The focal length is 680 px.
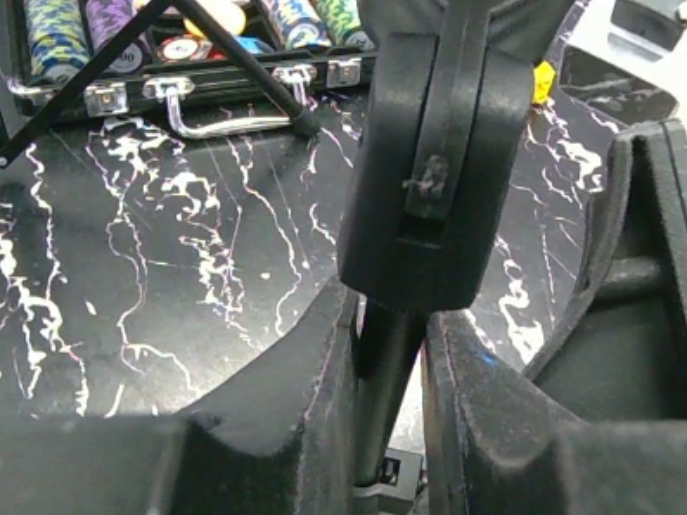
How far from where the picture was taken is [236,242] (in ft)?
1.473

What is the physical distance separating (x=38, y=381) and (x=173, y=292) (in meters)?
0.086

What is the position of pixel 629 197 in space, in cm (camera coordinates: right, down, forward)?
(7.5, -1.6, 17.3)

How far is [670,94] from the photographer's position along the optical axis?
204mm

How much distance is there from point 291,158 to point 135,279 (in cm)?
14.9

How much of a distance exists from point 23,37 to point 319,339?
509 millimetres

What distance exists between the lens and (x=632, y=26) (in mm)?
198

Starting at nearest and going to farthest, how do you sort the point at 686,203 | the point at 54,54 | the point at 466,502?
the point at 466,502
the point at 686,203
the point at 54,54

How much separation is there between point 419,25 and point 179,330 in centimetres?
33.7

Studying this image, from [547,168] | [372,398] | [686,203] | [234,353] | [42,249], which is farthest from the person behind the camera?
[547,168]

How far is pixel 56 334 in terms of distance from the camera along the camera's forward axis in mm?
394

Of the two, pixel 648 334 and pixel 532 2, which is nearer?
pixel 532 2

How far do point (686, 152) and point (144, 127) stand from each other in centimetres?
42.8

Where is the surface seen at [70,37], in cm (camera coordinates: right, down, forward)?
(-20.1, -16.3, 50.7)

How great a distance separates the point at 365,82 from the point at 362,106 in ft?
0.073

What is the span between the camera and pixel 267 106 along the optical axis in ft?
1.773

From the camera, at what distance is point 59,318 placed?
1.315ft

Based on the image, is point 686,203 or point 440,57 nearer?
point 440,57

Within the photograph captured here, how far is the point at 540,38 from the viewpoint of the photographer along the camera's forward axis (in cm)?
9.3

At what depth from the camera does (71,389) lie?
37.3 cm

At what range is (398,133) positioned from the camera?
8.9 cm

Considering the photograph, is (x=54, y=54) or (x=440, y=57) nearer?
(x=440, y=57)

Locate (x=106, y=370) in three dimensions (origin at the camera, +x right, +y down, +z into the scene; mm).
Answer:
(-128, 61, 382)
